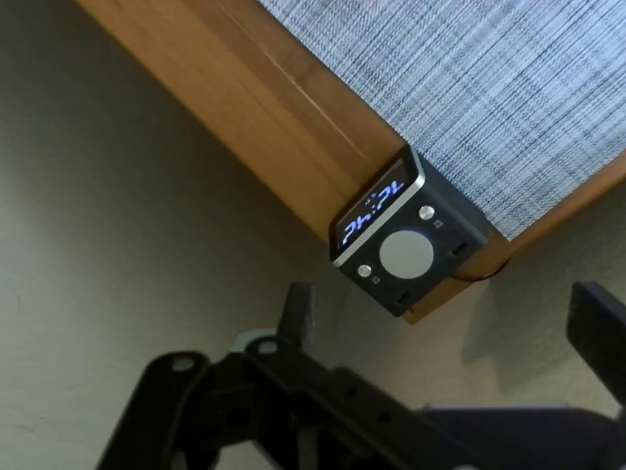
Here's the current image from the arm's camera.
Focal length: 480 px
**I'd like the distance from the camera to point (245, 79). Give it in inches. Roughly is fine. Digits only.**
15

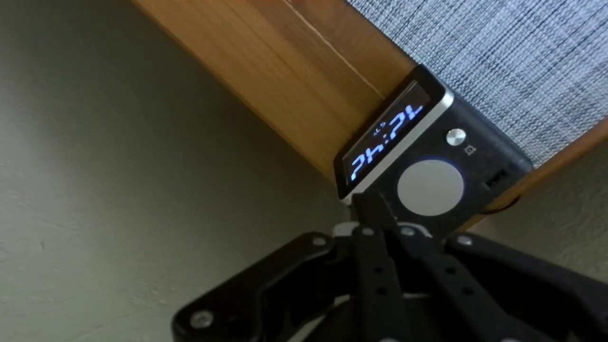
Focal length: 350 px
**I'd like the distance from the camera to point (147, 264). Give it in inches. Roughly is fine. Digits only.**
16

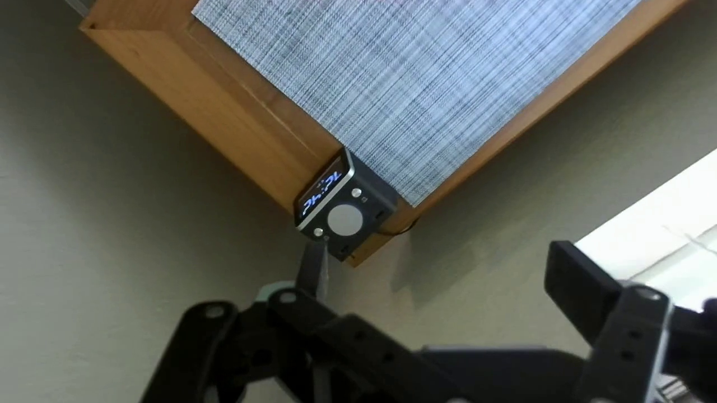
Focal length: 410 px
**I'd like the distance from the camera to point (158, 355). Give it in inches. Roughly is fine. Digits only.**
21

